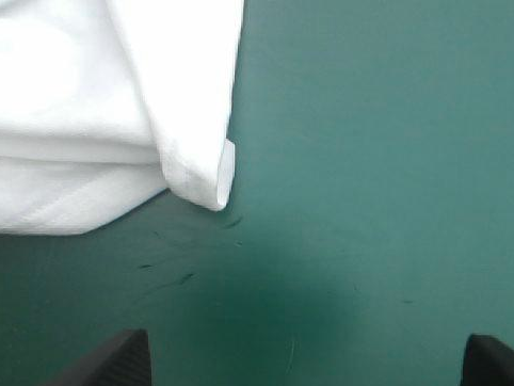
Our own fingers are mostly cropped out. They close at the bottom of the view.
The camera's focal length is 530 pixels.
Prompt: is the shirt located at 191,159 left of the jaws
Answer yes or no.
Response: yes

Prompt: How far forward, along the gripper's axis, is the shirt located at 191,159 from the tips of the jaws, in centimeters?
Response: 12.1

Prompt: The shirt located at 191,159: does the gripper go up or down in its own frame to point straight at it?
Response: up

